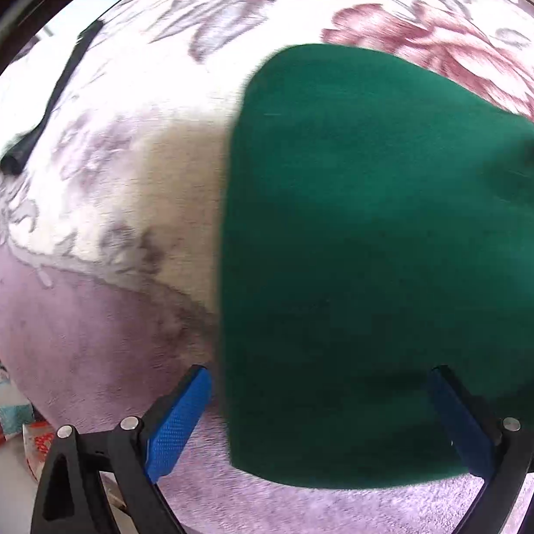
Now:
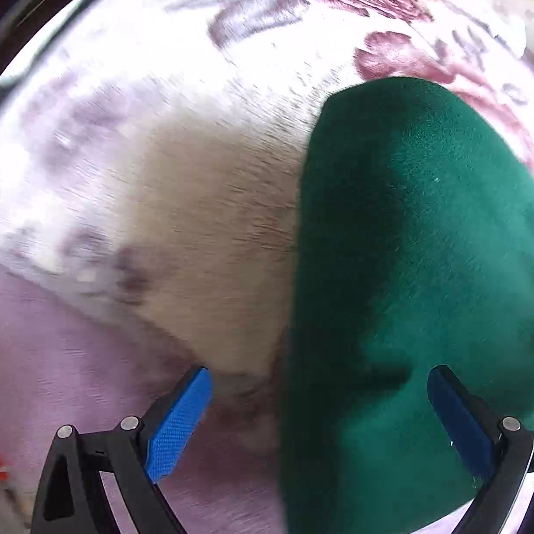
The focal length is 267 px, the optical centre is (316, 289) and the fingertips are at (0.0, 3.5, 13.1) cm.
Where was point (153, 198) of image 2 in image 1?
[162, 191]
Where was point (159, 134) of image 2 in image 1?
[161, 143]
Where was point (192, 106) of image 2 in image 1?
[182, 116]
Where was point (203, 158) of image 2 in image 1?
[196, 154]
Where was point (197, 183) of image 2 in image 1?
[194, 173]
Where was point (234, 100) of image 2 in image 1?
[216, 103]
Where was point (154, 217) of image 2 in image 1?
[164, 206]
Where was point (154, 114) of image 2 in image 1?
[155, 129]
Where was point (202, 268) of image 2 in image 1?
[202, 236]
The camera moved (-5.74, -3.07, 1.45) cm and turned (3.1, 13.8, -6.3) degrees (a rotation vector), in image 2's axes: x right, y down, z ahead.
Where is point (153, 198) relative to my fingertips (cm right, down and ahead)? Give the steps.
Same point in image 1: (162, 191)
Lens distortion: too large to triangulate
Estimated depth ≈ 14.7 cm
Right of the camera ≈ -10.9 cm
Down from the camera ≈ -6.1 cm
Offset = (right, down, depth) − fingertips = (-10.9, -6.1, 14.7) − (0.0, 3.5, 13.1) = (-10.9, -9.6, 1.6) cm
Would closing now pinch that exact spot? no
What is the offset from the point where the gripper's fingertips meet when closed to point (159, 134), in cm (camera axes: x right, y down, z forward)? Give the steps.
Same point in image 1: (161, 143)
Lens distortion: too large to triangulate
Estimated depth ≈ 15.0 cm
Right of the camera ≈ -11.8 cm
Down from the camera ≈ -11.7 cm
Offset = (right, down, depth) − fingertips = (-11.8, -11.7, 15.0) − (0.0, 3.5, 13.1) = (-11.8, -15.2, 1.9) cm
Would closing now pinch that exact spot? no
